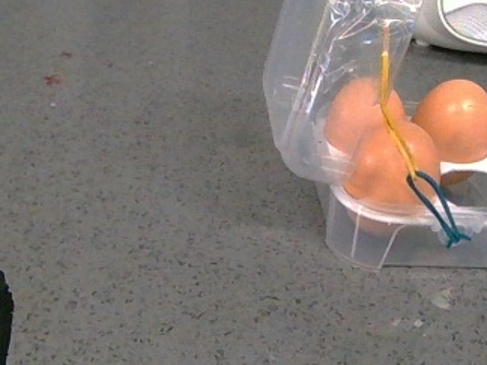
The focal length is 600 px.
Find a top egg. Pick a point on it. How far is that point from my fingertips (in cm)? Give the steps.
Where the fingertips would meet: pixel (254, 294), depth ≈ 10.2 cm
Top egg: pixel (459, 114), depth ≈ 29.3 cm
Forward = object depth − fingertip depth = 29.3 − 10.2 = 19.1 cm
Right of the fingertips ≈ 11.7 cm
Down from the fingertips ≈ -4.8 cm
Total distance = √(forward² + right² + down²) = √(19.1² + 11.7² + (-4.8)²) = 22.9 cm
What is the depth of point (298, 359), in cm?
22.3
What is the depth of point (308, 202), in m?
0.312
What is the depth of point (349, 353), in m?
0.227
